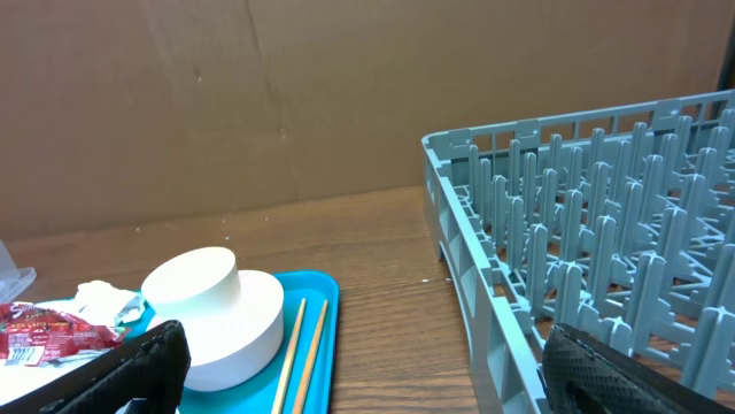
| the small red wrapper left or right of hand | Left. |
| the teal tray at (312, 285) from gripper fingertips | 326 millimeters. |
| the small red wrapper forward offset from the gripper tips along the gripper's axis | 199 millimeters. |
